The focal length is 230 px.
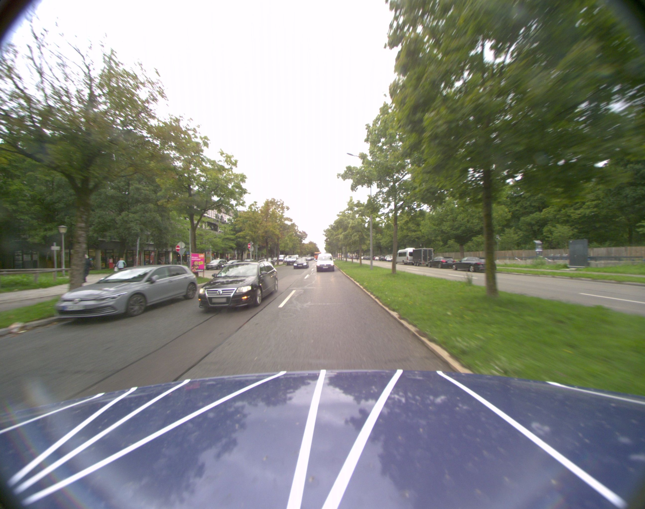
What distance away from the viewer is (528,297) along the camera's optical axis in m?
8.18

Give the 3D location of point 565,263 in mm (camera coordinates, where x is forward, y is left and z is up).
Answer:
(18897, -20180, -547)

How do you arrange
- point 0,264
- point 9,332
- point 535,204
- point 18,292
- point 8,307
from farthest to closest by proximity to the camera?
point 535,204, point 0,264, point 18,292, point 8,307, point 9,332

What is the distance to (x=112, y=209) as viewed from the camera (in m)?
22.2

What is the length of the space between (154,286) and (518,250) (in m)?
50.1

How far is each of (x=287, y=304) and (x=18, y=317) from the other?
729 cm

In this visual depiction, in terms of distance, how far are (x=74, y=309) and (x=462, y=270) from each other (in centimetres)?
2563

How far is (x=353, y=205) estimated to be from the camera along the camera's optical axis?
2554 centimetres

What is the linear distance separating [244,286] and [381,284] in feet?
20.4

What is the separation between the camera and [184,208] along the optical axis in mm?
13820

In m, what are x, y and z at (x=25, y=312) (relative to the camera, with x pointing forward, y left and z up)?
(6.69, 8.80, -1.62)

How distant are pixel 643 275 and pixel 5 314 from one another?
28.9m

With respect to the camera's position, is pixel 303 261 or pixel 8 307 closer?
pixel 8 307

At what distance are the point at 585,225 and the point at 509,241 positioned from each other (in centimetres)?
846

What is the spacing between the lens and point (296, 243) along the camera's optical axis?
198ft

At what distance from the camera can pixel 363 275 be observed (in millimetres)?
14793

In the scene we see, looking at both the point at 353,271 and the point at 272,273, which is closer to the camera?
the point at 272,273

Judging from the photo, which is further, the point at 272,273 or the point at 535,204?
the point at 535,204

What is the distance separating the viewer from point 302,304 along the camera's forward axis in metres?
7.96

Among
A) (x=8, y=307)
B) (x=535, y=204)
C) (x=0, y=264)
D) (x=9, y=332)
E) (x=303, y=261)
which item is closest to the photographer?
(x=9, y=332)

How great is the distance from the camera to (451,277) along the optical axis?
15236 mm

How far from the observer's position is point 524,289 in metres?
9.96

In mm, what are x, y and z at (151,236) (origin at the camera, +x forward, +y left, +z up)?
(31870, 24178, 2934)
